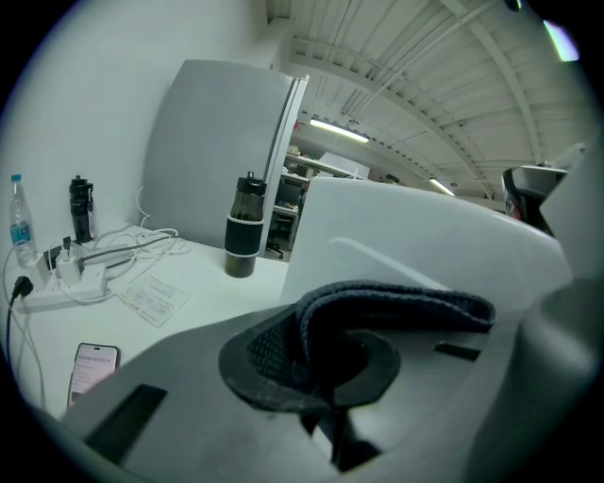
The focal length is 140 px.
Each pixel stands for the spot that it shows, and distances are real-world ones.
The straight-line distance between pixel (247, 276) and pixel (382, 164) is 167.3 inches.
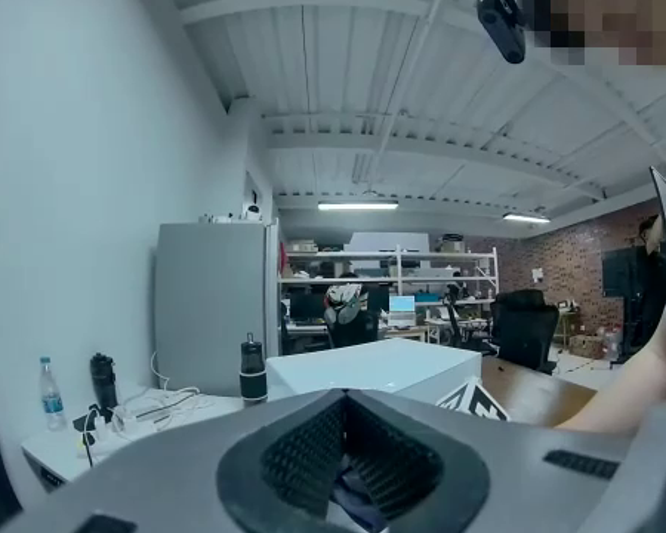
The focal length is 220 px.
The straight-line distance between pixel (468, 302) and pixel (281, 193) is 150.1 inches.
